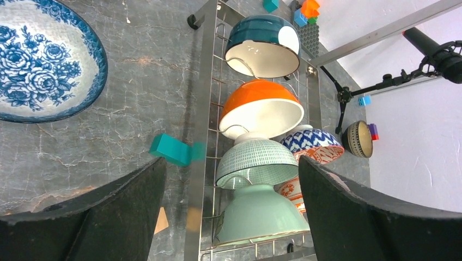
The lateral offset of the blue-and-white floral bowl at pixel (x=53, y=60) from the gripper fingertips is 184 millimetres left.
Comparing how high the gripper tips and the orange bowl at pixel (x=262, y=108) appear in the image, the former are lower.
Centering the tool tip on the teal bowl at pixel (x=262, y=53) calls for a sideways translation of 44 millimetres right.
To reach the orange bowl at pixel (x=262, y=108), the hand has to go right.
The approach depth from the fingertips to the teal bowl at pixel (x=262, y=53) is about 229 millimetres.
